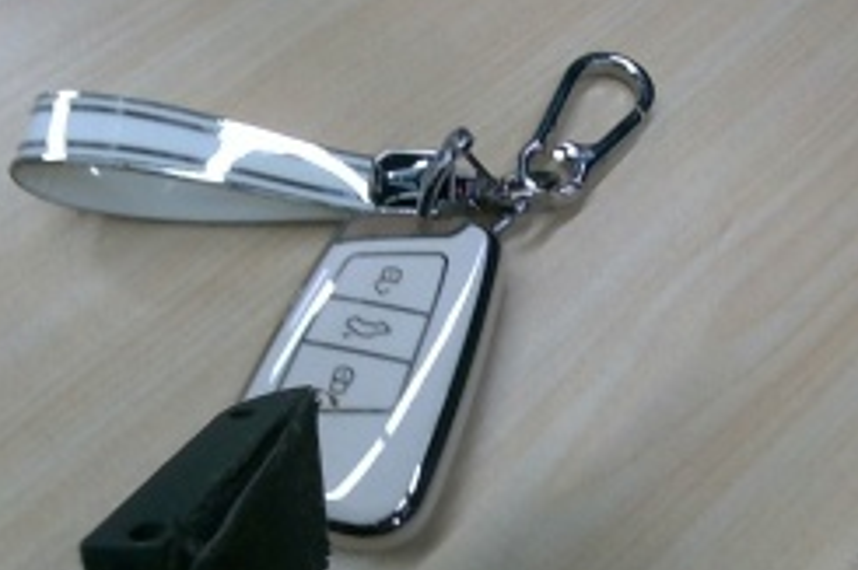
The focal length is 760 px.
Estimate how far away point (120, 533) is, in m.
0.06
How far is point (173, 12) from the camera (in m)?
0.19
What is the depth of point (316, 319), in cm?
13.9
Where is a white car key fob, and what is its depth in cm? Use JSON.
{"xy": [376, 344], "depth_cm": 13.6}
